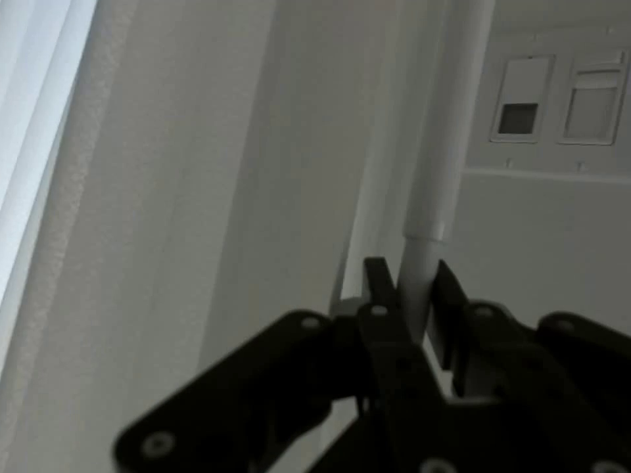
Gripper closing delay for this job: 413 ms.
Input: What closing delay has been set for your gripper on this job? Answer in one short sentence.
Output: The gripper closing delay is set to 413 ms.
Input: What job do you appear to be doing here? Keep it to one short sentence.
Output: I appear to be gripping or handling a long white rod.
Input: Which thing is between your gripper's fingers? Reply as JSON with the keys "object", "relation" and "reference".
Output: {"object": "white rod", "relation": "between", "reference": "gripper fingers"}
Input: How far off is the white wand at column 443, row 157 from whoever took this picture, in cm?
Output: Roughly 14.7 centimeters from the viewpoint.
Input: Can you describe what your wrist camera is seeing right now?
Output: A dark gripper is around a long white rod or tube, with pale curtain-like material on the left and a pale panel with two small rectangular fittings on the right.
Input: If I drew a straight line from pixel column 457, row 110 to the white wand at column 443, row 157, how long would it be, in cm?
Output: The distance is about 1.5 centimeters.
